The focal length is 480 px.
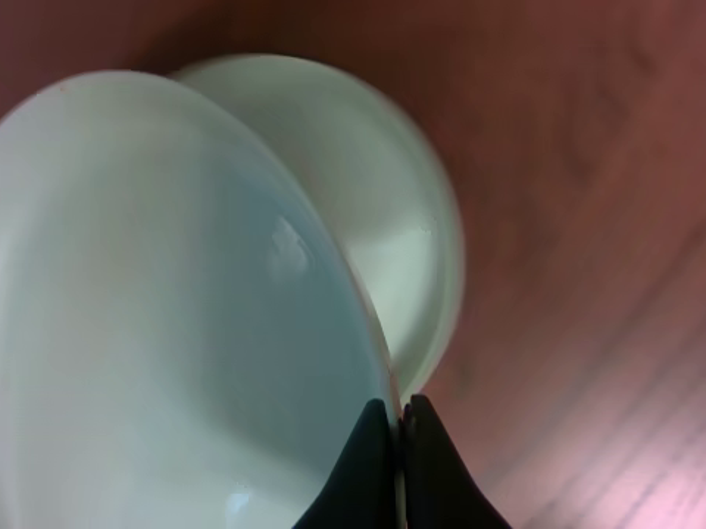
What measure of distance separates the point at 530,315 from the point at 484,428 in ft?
0.179

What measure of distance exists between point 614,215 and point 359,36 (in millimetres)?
141

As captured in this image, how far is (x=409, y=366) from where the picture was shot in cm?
21.7

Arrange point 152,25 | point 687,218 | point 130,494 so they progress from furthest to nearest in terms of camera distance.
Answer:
1. point 152,25
2. point 687,218
3. point 130,494

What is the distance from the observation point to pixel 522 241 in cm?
20.5

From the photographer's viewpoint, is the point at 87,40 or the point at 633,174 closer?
the point at 633,174

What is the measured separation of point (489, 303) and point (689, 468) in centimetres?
10.8

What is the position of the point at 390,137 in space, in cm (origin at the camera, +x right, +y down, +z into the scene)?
(1.7, -5.6, 21.1)

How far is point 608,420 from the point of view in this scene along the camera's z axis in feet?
0.649

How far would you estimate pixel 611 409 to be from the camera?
19.8 centimetres

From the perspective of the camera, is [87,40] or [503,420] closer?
[503,420]

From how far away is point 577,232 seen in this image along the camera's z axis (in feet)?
0.656

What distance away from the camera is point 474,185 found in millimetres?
210

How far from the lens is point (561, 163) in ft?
0.659

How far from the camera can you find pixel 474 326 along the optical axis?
0.692 ft

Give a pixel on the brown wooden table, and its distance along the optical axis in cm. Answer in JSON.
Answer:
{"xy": [656, 221], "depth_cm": 19.2}

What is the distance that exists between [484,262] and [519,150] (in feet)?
0.169

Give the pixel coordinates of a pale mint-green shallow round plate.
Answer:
(140, 324)

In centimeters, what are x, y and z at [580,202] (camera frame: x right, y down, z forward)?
(9.8, -2.7, 19.9)
